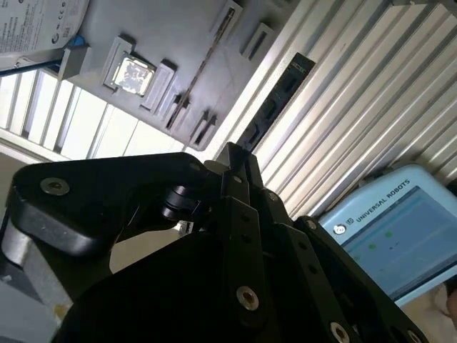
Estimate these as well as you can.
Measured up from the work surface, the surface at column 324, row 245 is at 24.1 cm.
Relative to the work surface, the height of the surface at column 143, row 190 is 23.8 cm.
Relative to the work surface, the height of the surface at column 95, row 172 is 24.1 cm.
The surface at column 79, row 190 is 25.1 cm above the work surface.
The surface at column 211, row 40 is 0.0 cm above the work surface.
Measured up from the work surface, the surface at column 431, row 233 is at 3.7 cm.
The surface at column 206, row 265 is 26.1 cm above the work surface.
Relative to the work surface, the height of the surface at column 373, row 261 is 3.3 cm.
